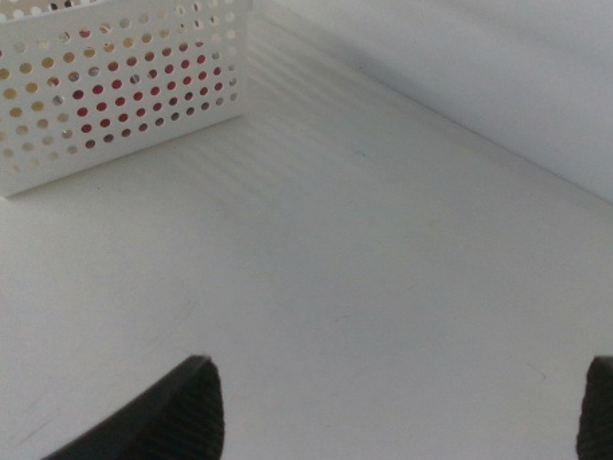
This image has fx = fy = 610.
Question: gripper-frame offset to the dustbin near (103,86) (cm)?
Answer: left by 22.0, up by 1.3, forward by 39.0

